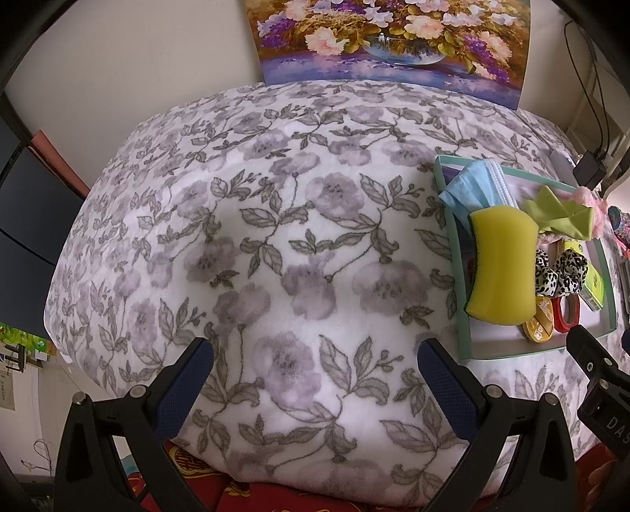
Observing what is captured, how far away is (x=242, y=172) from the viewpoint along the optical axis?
1.045ft

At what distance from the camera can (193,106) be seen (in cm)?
47.4

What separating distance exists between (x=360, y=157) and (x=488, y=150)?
0.721 ft

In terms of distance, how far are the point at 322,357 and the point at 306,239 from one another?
0.409 ft

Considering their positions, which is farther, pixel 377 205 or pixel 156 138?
pixel 156 138

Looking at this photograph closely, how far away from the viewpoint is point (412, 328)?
0.207 meters

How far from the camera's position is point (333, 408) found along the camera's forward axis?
7.54 inches

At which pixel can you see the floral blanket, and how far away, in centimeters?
(276,236), 26.8 centimeters

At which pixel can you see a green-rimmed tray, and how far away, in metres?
(465, 339), 0.176 metres

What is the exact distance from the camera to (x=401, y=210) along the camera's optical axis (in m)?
0.256

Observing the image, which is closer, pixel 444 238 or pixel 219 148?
pixel 444 238

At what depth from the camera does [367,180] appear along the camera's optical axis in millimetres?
279

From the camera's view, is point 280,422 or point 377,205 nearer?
point 280,422

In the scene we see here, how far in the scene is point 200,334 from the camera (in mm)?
238

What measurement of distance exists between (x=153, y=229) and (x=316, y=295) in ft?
0.909

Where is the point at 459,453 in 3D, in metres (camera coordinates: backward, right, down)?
(-0.148, 0.138, 0.173)

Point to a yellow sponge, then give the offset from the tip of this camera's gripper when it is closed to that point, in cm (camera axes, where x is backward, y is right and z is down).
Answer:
(502, 264), offset (-1.2, 14.3, -4.0)

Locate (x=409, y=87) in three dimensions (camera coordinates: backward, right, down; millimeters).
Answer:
(-362, 196, -377)

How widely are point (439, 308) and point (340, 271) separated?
0.106 metres

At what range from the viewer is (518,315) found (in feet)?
0.439
